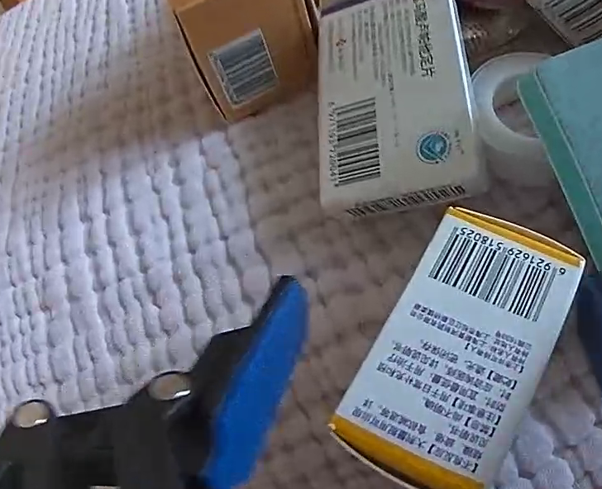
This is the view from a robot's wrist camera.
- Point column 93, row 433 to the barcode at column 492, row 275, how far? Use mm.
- ~86 mm
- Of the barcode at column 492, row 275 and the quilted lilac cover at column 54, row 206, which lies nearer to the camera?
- The barcode is nearer the lens.
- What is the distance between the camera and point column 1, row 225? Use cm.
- It's roughly 21.5 cm from the lens.
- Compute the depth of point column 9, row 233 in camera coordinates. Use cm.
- It's 21.1 cm away.
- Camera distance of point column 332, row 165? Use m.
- 0.167 m from the camera.
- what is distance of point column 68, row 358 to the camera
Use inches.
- Depth: 6.9 in.
